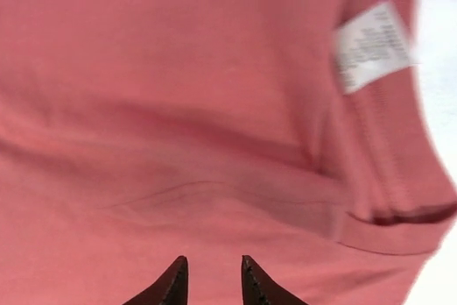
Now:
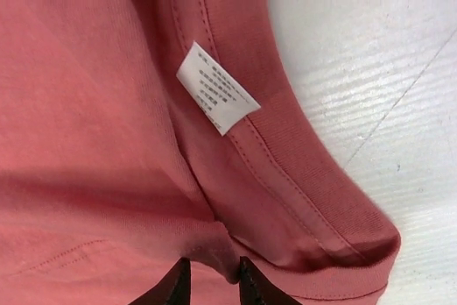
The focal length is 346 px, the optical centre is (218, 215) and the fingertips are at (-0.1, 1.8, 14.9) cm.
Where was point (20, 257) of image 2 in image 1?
[120, 190]
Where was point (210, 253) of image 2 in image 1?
[305, 207]
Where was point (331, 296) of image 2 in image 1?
[395, 251]
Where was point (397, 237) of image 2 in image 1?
out of view
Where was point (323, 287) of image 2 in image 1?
[392, 242]
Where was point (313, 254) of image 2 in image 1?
[386, 213]
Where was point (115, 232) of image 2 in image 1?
[223, 174]
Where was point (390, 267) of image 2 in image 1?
[444, 231]
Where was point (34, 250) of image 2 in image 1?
[137, 184]
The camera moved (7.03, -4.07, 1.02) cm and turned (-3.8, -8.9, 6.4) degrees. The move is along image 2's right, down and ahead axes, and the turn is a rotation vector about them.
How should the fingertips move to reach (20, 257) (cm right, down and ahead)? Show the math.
In image 1: (120, 190)
Lens distortion: small
With the camera's turn undone = (120, 190) rotated by (3.8, 8.9, -6.4) degrees = (172, 176)
Shift in x = 172 - 20 = 152 px
Pixels from centre = 172 - 218 = -46 px
Depth = (focal length × move right - pixels from centre × move ahead) / shift = (346 × 7.03 - (-46) × 1.02) / 152 = (2432.38 - (-46.92)) / 152 = 2479.3 / 152 = 16.3 cm
Right of the camera ≈ -9.5 cm
Down from the camera ≈ 2.0 cm
Offset = (right, down, depth) - fingertips = (-9.5, 2.0, 16.3) - (-0.1, 1.8, 14.9) = (-9.4, 0.2, 1.4) cm
Would closing now pinch that exact spot? no
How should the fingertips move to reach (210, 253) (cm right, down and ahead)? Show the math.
In image 1: (305, 207)
Lens distortion: small
With the camera's turn undone = (305, 207) rotated by (3.8, 8.9, -6.4) degrees = (363, 170)
Shift in x = 363 - 210 = 153 px
Pixels from centre = 363 - 218 = 145 px
Depth = (focal length × move right - pixels from centre × move ahead) / shift = (346 × 7.03 - 145 × 1.02) / 153 = (2432.38 - 147.9) / 153 = 2284.48 / 153 = 14.9 cm
Right of the camera = (x - centre x) × depth / focal length = (210 - 218) × 14.9 / 346 = -0.3 cm
Down from the camera = (y - centre y) × depth / focal length = (253 - 215) × 14.9 / 346 = 1.6 cm
Offset = (right, down, depth) - fingertips = (-0.3, 1.6, 14.9) - (-0.1, 1.8, 14.9) = (-0.2, -0.2, 0.0) cm
Would closing now pinch that exact spot? yes
